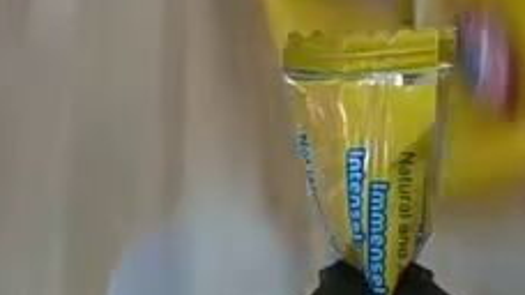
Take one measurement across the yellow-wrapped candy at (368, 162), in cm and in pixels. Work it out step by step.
Physical span ~ 3.3 cm
Edges: (368, 35), (368, 277)
Apparent span = 277 - 35 = 242 px
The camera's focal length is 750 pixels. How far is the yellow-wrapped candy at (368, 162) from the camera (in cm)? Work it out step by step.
Distance from the camera = focal length * physical span / apparent span = 750 * 3.3 / 242 = 10.2 cm
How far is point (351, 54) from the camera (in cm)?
10.1
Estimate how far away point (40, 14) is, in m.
0.294
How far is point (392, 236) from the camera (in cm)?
9.9
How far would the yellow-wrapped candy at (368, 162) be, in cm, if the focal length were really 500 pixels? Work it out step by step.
Distance from the camera = focal length * physical span / apparent span = 500 * 3.3 / 242 = 6.8 cm
